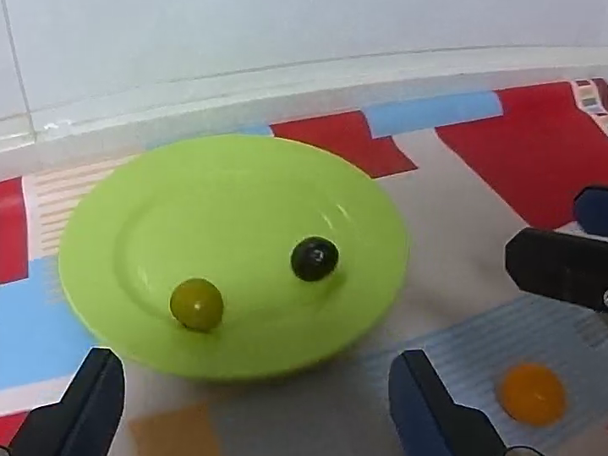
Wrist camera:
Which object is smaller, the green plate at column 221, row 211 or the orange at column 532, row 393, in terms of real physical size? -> The orange
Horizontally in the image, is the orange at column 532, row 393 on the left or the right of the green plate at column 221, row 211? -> Right
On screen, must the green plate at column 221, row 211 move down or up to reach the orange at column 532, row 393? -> Down
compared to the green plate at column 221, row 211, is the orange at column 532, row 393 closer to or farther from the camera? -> Closer
